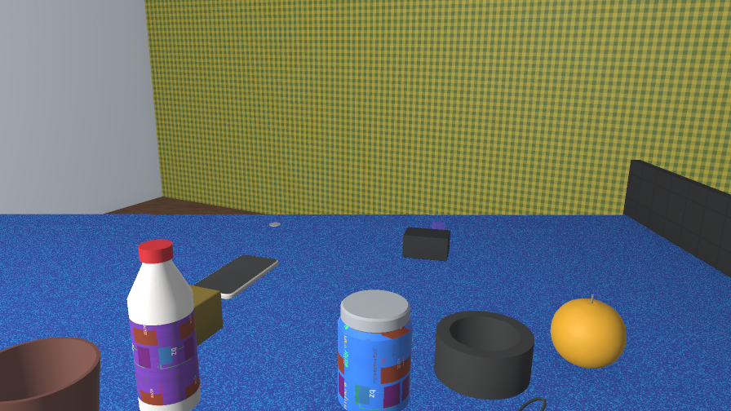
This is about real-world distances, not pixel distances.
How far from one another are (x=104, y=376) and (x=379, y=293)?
1.033 ft

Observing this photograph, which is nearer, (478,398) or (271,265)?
(478,398)

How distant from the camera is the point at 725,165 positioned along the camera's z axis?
2.482 meters

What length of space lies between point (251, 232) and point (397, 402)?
2.012 ft

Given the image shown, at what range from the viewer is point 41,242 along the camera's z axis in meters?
1.006

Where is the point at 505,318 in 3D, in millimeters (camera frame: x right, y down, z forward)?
(161, 130, 641)

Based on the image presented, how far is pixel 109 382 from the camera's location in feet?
1.941

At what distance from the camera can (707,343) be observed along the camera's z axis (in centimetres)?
68.6

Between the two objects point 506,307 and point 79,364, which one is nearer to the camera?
point 79,364

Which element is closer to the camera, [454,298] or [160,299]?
[160,299]

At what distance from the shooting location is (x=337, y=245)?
3.321 ft

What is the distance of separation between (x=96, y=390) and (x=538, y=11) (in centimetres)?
269.4

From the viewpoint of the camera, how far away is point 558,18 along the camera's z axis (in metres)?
2.643

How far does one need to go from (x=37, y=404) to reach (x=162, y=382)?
14.6cm

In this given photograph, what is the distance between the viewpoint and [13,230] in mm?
1070

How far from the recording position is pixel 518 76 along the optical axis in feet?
9.145

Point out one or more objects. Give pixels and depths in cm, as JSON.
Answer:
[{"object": "block", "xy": [426, 244], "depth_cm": 94.0}, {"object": "phone", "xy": [237, 275], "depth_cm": 85.3}, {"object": "bottle", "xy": [163, 333], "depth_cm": 51.2}, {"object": "jar", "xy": [374, 351], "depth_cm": 51.2}]

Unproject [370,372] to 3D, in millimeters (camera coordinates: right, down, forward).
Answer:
(5, 155, 518)
